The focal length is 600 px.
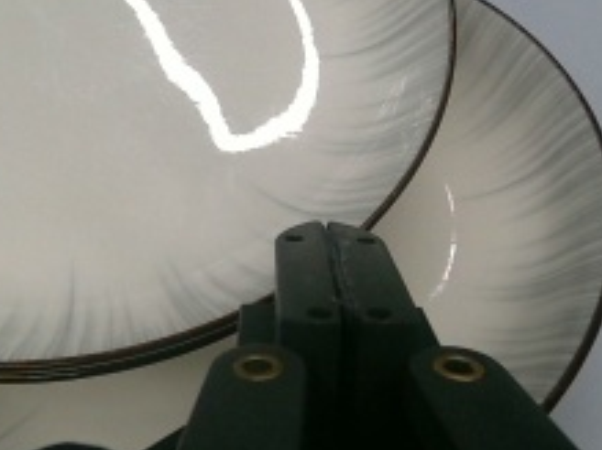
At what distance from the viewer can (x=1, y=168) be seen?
0.517 ft

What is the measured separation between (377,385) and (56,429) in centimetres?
7.1

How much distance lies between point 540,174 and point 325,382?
0.288 feet

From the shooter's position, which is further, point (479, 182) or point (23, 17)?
point (23, 17)

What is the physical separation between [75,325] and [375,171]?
8.0cm

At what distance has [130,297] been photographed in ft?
0.441

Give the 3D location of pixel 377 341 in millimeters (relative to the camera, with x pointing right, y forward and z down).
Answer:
(10, 75, 15)

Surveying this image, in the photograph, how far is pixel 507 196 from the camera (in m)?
0.145

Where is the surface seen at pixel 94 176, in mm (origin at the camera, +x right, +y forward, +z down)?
(-56, 161, -13)

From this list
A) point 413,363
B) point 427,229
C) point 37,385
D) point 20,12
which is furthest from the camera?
point 20,12

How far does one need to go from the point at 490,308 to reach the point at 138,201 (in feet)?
0.302

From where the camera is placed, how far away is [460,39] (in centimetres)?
16.1

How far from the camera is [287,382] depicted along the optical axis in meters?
0.067

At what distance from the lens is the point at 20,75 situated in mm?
170

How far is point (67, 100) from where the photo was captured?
0.558 feet

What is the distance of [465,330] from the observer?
5.28 inches

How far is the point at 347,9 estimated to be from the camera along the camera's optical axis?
0.178m

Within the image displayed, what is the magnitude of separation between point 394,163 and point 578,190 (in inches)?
1.63

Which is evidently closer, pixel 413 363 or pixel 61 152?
pixel 413 363

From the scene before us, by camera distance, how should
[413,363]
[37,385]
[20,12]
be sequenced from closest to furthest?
[413,363] → [37,385] → [20,12]

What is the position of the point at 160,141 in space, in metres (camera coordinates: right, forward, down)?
(-0.039, 0.168, -0.023)

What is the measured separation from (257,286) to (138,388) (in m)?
0.034

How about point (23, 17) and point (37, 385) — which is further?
point (23, 17)
